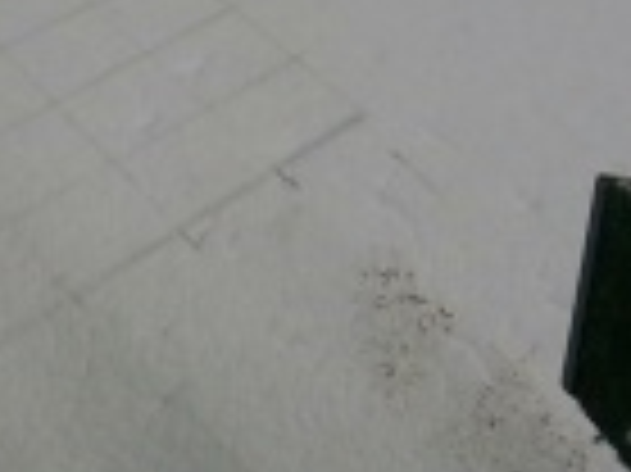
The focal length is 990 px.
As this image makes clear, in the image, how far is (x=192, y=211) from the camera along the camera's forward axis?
0.182 m

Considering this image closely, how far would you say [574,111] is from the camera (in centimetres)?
21.5

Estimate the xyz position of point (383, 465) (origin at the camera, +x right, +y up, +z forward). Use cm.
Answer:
(0.9, -3.5, 16.0)

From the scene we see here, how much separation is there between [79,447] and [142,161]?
2.36 inches

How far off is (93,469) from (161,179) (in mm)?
59

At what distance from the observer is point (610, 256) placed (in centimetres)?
10.6

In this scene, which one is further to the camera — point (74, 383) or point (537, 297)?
point (537, 297)

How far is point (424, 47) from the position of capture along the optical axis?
0.219 meters

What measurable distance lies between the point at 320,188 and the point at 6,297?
0.205ft

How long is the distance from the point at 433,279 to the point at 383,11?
7.0 centimetres

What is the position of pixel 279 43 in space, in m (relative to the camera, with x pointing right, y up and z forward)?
(-0.008, 0.041, 0.213)

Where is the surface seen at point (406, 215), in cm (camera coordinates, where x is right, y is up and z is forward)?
(1.6, 0.4, 19.0)

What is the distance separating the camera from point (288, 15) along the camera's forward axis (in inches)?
8.61

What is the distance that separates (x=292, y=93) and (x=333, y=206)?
0.030 meters

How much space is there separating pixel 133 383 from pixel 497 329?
0.204 feet

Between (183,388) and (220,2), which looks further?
(220,2)

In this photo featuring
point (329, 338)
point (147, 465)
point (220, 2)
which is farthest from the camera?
point (220, 2)

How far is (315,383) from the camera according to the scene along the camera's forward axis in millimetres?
166

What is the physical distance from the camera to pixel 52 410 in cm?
15.3

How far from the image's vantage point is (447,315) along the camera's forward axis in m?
0.179

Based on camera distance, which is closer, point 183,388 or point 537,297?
point 183,388

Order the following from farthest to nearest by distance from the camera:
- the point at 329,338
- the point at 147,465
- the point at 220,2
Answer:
the point at 220,2
the point at 329,338
the point at 147,465

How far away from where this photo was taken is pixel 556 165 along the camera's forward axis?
0.672 ft
